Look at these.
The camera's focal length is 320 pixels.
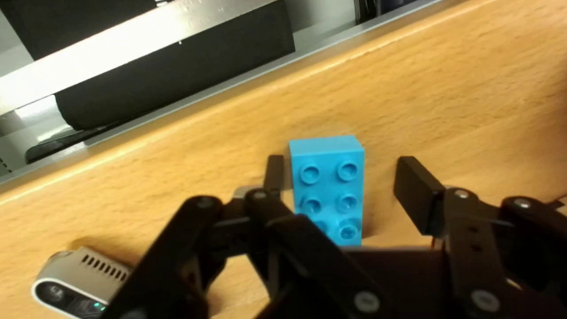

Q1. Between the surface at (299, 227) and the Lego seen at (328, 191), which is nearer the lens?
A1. The surface at (299, 227)

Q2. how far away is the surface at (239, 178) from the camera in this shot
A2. 0.178m

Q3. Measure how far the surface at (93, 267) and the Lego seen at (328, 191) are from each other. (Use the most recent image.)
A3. 0.144m

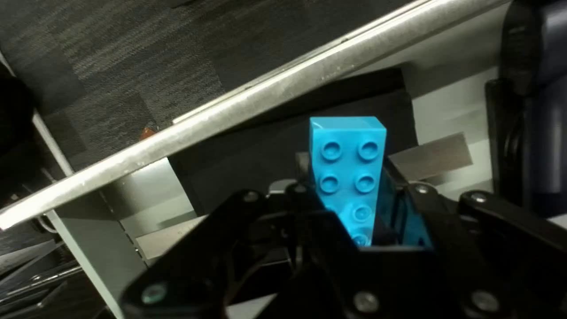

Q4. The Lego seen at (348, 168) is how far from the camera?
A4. 0.151m

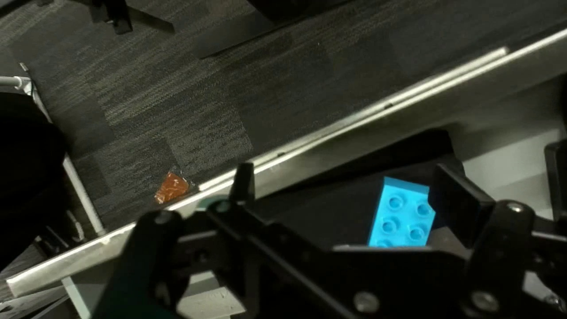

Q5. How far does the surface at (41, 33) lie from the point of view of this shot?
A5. 1.373m

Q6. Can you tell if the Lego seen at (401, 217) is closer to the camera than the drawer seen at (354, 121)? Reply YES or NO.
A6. NO

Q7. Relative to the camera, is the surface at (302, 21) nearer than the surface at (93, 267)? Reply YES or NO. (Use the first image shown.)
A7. NO

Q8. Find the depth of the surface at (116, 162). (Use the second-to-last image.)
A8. 0.239m

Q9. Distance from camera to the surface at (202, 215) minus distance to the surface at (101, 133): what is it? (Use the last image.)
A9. -1.278m

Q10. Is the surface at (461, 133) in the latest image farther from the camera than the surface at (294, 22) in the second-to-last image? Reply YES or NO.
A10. NO

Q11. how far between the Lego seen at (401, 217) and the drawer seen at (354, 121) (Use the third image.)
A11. 0.072m

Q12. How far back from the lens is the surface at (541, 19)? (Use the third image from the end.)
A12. 0.151m

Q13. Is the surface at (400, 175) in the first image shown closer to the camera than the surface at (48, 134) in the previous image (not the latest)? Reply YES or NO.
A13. YES

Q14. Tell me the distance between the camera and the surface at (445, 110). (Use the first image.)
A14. 0.168m

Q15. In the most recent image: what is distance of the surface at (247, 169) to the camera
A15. 0.147m

